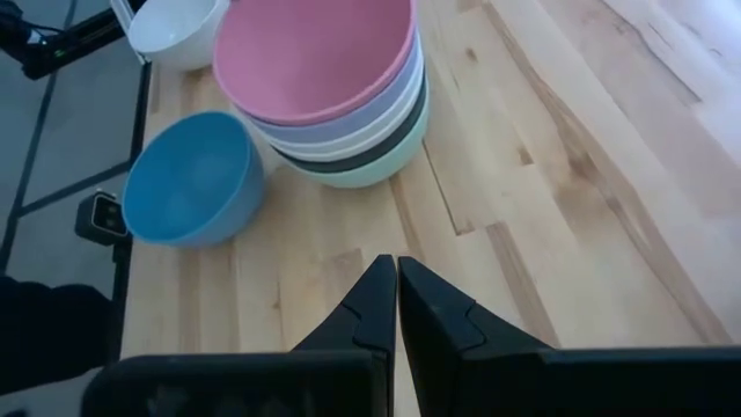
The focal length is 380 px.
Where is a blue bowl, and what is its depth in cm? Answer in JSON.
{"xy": [193, 192], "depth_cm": 42.8}
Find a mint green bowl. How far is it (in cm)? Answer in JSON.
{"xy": [361, 177], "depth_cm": 31.8}
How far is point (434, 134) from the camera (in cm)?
38.2
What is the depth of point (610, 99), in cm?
34.2
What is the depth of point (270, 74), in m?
0.313
